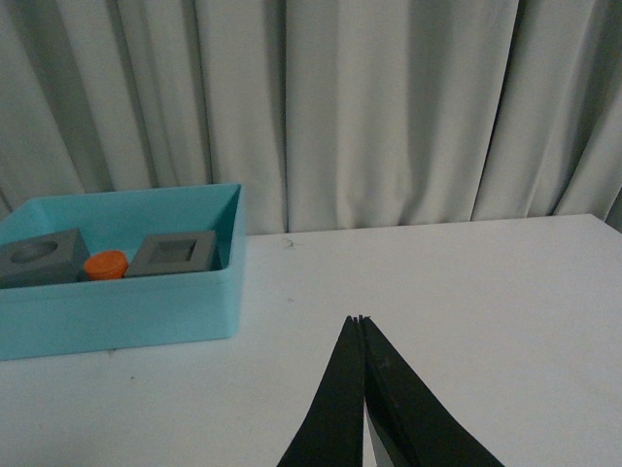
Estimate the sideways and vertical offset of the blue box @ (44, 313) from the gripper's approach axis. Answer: 283 mm left, then 195 mm down
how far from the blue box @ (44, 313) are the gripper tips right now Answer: ~411 mm
